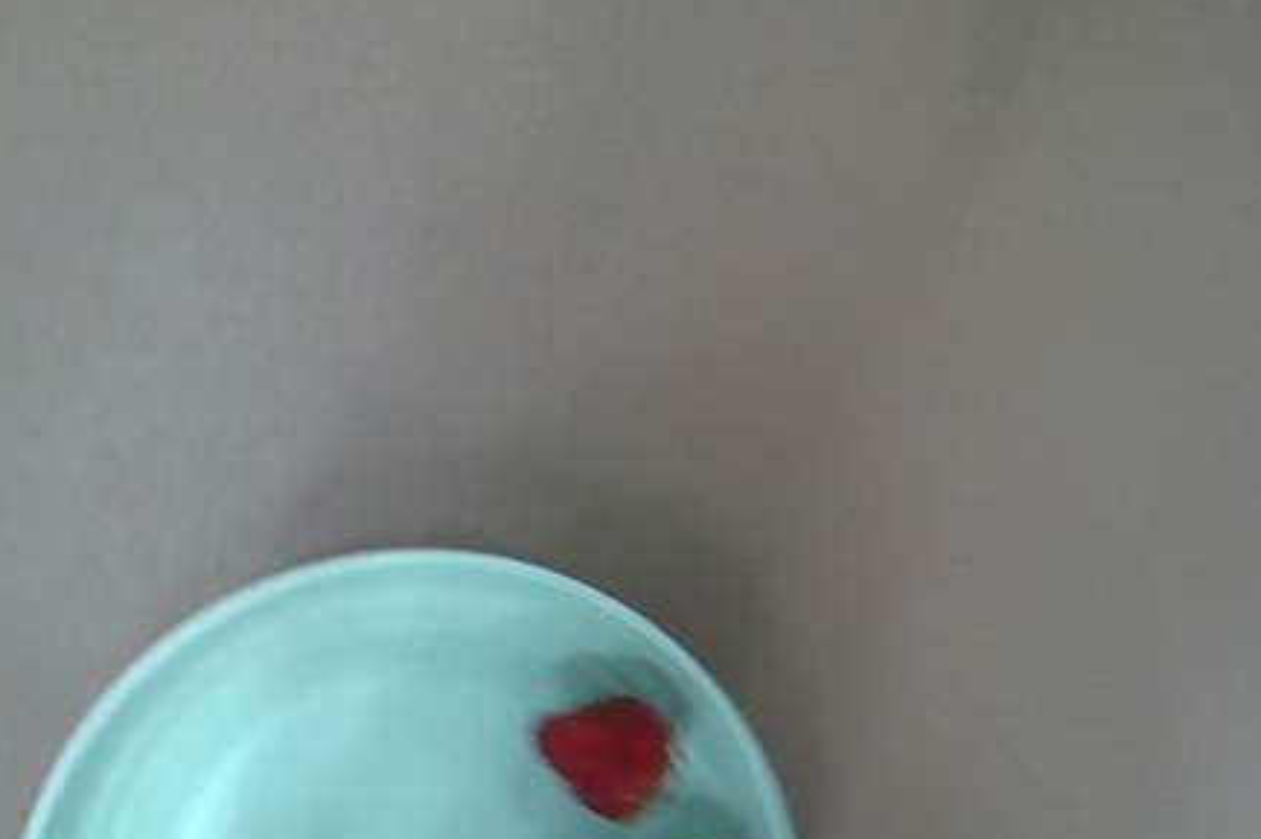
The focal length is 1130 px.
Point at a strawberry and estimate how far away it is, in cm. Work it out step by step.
Location: (610, 750)
Endpoints: (571, 708), (654, 791)
Size in pixels = sqrt((654 - 571)^2 + (791 - 708)^2) = 117 px
True size ≈ 2.9 cm
Depth = focal length * true size / size in pixels = 1130 * 2.9 / 117 = 28.0 cm
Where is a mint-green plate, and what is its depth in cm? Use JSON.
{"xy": [307, 837], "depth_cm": 29.3}
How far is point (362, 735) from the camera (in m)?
0.29
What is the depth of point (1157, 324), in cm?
33.4
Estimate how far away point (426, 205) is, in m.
0.29
